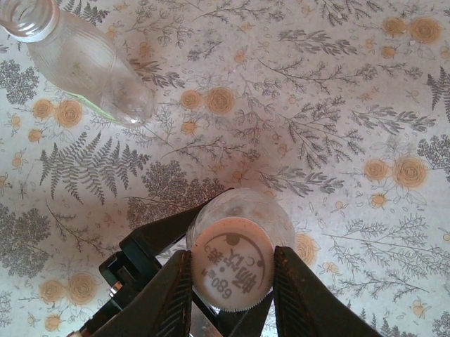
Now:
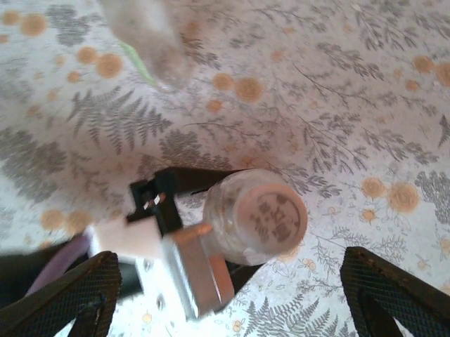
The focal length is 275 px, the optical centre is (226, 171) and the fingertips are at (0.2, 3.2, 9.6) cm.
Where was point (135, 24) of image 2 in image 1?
[80, 67]
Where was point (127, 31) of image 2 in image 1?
[72, 80]
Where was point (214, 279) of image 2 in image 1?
out of view
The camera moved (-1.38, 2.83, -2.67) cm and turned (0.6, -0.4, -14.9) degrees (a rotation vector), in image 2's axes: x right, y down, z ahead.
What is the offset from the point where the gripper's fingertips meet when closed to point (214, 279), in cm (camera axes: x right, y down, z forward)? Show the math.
Same point in image 1: out of view, so can't triangulate
Depth by eye ≈ 12.8 cm
Right of the camera = (x - centre x) × depth / focal length = (214 - 226) × 12.8 / 275 = -0.6 cm
Down from the camera = (y - centre y) × depth / focal length = (279 - 171) × 12.8 / 275 = 5.0 cm
From the fingertips = (right, down, depth) - fingertips = (-0.6, 5.0, 12.8) - (0.2, 3.2, 9.6) = (-0.8, 1.8, 3.2) cm
Would closing now pinch that exact spot? no
